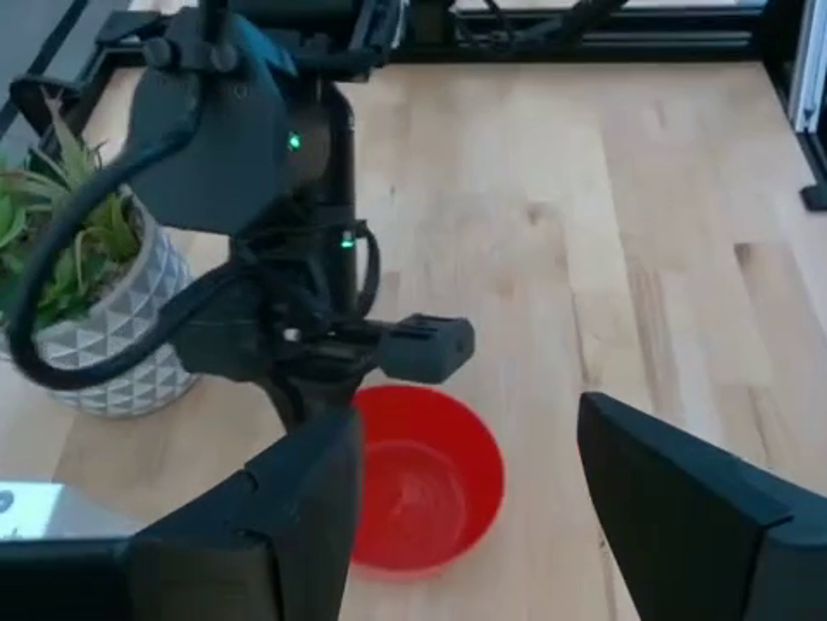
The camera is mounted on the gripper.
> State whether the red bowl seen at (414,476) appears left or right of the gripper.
left
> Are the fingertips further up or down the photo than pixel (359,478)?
up
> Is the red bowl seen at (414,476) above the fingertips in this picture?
no
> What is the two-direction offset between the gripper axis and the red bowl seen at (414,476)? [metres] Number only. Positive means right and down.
[-0.011, 0.171]
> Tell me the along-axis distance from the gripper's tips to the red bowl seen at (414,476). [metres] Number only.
0.215
